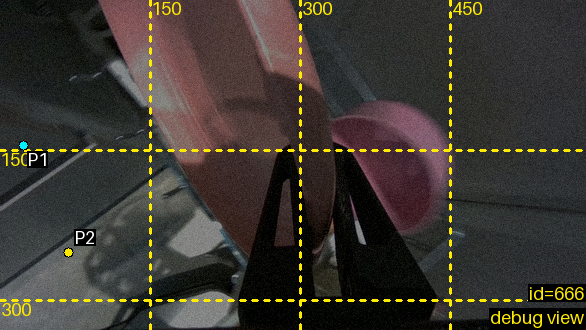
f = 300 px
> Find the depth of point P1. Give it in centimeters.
approximately 33.4cm
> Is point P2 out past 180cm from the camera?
no
